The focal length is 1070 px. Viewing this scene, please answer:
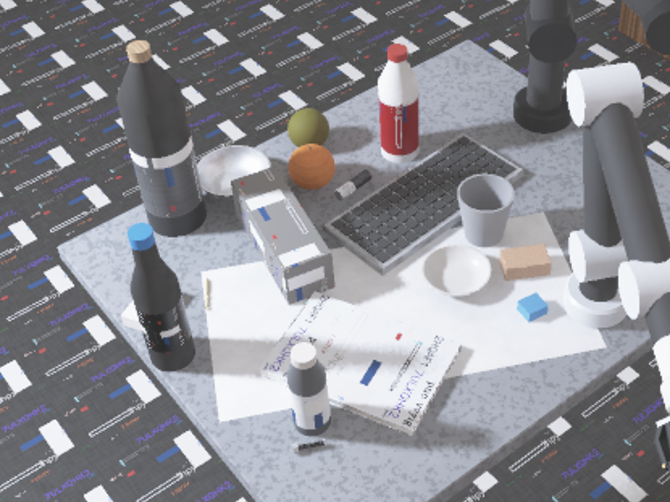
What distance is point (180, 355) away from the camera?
1.411m

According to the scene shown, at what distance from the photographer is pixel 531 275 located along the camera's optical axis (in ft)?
4.903

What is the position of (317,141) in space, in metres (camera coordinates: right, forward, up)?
(-0.028, 1.687, 0.173)

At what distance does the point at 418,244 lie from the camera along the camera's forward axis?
1541 mm

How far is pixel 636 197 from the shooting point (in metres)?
1.223

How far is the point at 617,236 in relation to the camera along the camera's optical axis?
134.5 centimetres

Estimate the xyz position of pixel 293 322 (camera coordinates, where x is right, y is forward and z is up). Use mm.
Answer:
(-56, 1456, -96)

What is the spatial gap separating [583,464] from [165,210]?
1.251 m

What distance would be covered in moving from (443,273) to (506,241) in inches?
4.52

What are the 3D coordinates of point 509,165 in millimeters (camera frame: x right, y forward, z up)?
(270, 1641, 132)

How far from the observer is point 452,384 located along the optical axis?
1.379 metres

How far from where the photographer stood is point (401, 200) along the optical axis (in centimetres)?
160.1

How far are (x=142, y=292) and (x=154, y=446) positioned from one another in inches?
48.73

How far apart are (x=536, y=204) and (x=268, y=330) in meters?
0.454

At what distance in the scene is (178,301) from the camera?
4.446 feet

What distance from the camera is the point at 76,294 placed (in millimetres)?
2832

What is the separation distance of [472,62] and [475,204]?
402 millimetres
